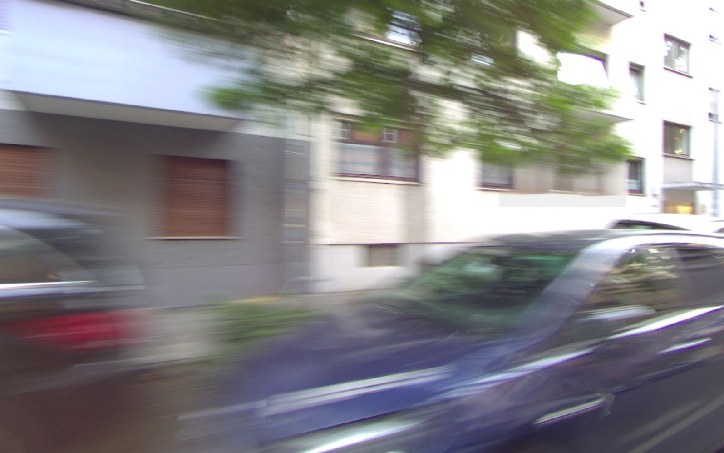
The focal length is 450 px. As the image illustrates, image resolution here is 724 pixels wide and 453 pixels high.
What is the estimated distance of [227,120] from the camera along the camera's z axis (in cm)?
674

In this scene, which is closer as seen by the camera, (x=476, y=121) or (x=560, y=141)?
(x=560, y=141)

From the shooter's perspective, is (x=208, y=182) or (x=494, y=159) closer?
(x=494, y=159)

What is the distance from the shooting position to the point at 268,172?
8.04 m

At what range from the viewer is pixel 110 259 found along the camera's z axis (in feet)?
9.53

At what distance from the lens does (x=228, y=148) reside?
7625 millimetres

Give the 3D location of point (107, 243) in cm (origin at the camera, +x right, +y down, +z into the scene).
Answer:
(-164, 11, 292)

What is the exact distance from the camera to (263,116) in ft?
25.8

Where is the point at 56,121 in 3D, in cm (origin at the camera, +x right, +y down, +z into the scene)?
(-437, -145, 650)

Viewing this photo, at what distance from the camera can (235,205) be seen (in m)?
7.71

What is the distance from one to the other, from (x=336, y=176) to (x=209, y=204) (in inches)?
96.2

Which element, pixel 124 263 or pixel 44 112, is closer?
pixel 124 263

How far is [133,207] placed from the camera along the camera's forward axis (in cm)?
696

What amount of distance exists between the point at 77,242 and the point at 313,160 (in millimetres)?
5901

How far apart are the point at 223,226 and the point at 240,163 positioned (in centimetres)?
109

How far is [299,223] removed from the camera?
8289 mm

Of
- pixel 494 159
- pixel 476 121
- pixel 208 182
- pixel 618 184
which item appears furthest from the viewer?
pixel 618 184

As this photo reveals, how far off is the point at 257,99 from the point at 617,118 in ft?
35.3

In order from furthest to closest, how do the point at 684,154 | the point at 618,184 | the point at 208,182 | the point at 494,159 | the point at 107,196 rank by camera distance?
1. the point at 684,154
2. the point at 618,184
3. the point at 208,182
4. the point at 107,196
5. the point at 494,159

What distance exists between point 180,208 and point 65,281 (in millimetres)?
5129

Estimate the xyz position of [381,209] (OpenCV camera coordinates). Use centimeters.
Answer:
(41, -33, 916)

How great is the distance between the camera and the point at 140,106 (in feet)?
19.3

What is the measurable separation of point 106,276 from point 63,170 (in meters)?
4.83
